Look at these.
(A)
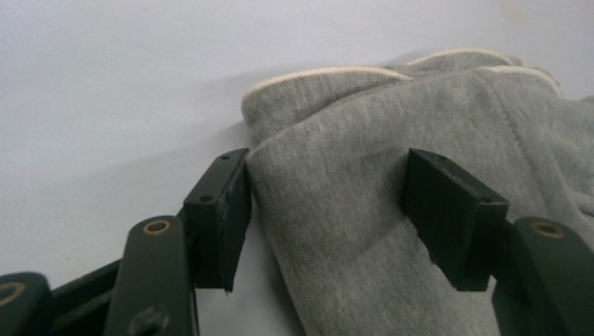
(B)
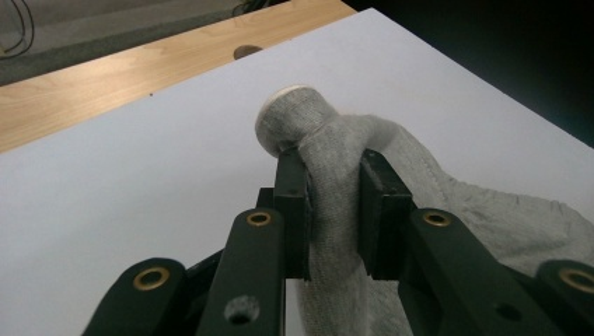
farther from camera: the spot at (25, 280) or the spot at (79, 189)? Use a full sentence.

Of the spot at (25, 280) and the spot at (79, 189), the one sitting further away is the spot at (79, 189).

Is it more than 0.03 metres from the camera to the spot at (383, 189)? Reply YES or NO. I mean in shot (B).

YES

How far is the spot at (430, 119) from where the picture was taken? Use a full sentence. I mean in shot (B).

In camera coordinates, the spot at (430, 119) has a depth of 0.371 metres.

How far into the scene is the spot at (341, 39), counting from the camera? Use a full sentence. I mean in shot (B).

The distance from the camera to the spot at (341, 39) is 0.432 metres.

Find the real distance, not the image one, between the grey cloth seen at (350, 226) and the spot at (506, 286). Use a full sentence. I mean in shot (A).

The 3D distance between the grey cloth seen at (350, 226) and the spot at (506, 286) comes to 0.036 metres.

